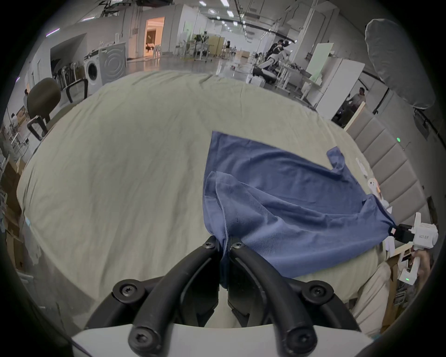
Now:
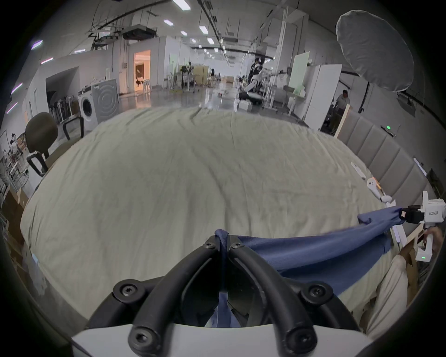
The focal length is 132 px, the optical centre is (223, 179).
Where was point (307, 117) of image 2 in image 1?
[319, 106]
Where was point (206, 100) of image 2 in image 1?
[218, 70]
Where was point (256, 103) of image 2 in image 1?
[269, 81]
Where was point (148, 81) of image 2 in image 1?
[158, 47]
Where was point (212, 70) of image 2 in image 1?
[227, 42]
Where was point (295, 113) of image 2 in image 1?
[307, 99]
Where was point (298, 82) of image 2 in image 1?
[317, 69]
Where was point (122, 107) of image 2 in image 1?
[129, 70]
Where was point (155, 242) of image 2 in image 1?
[147, 197]
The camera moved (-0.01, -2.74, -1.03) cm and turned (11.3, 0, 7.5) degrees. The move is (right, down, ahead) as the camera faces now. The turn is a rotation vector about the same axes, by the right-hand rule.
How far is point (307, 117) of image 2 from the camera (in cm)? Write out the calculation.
Same point in image 1: (319, 106)
Lens distortion: too large to triangulate
Depth by eye ≈ 269.1 cm
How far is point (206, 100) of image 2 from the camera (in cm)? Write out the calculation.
Same point in image 1: (218, 70)
Lens distortion: too large to triangulate
Depth by eye ≈ 337.5 cm
